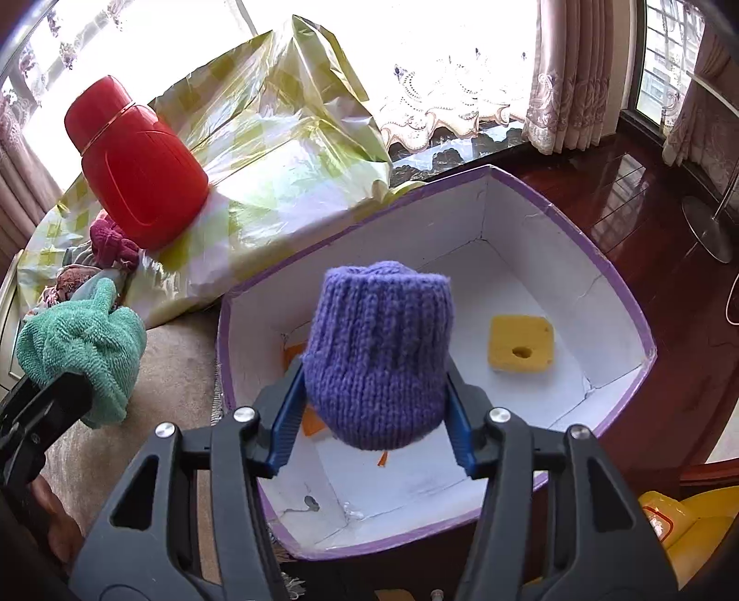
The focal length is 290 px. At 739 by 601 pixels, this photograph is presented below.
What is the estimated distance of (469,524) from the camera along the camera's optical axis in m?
0.121

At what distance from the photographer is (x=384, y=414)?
0.278 feet

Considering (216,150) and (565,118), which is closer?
(216,150)

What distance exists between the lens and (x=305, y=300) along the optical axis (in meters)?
0.307

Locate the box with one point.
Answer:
[619, 296]

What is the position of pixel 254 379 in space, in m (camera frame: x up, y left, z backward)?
(-0.086, 0.112, -0.241)

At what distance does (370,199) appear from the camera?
0.225 meters

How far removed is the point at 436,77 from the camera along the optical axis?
0.758 meters

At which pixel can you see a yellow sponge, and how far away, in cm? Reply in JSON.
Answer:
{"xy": [521, 345], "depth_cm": 24.4}

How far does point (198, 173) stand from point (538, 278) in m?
0.420

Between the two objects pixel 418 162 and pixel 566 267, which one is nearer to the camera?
pixel 566 267

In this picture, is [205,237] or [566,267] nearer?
[566,267]

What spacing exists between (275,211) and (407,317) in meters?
0.206

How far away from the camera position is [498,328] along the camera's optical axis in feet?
0.855

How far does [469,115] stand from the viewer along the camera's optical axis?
87.6 centimetres

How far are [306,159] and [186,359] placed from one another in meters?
0.233

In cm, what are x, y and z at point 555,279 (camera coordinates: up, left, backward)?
(0.8, -18.1, -24.2)

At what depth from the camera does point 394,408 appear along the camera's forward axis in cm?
8.6

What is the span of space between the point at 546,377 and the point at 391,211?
23.1 centimetres
